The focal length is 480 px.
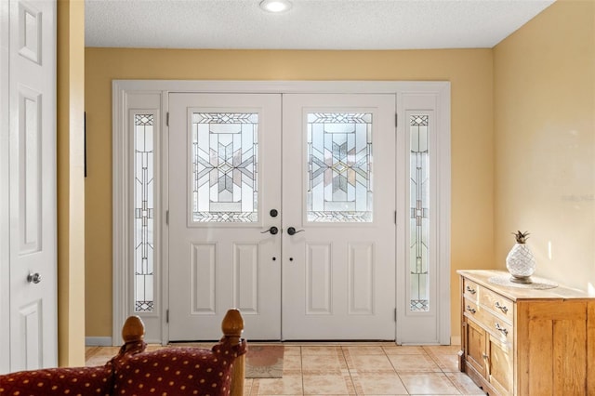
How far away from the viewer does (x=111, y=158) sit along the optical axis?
3.95m

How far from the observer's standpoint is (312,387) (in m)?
3.14

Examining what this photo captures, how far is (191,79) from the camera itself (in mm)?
3977

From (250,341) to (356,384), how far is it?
113 centimetres

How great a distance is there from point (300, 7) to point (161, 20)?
1.00m

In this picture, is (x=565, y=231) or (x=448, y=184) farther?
(x=448, y=184)

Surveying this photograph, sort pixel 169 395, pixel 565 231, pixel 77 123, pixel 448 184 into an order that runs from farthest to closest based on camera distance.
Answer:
pixel 448 184 → pixel 565 231 → pixel 77 123 → pixel 169 395

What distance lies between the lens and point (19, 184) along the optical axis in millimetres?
2041

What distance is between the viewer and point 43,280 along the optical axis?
7.23 ft

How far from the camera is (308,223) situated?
4020 millimetres

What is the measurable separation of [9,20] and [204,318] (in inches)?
106

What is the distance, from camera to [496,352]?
2.83 metres

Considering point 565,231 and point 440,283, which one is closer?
point 565,231

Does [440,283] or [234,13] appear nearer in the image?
[234,13]

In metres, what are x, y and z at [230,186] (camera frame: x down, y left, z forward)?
(-0.10, 0.56, 3.99)

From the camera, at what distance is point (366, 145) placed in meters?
4.02

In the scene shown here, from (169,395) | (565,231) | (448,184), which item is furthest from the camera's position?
(448,184)

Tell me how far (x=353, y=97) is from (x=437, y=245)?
55.5 inches

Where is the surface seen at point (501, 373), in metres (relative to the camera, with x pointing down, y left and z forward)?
(1.00, -1.17, 2.77)

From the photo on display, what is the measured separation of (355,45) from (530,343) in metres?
2.51

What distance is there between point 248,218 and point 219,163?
0.52 m

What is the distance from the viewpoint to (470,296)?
327cm

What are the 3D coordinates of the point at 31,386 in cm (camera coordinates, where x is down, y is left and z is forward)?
(44, 62, 112)
